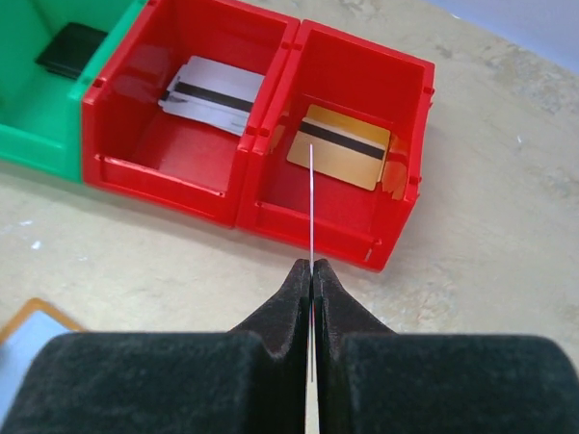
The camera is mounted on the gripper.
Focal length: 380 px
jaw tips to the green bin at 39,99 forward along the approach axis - 8.7 in
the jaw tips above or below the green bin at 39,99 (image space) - below
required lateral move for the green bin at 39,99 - left
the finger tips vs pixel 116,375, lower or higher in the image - higher
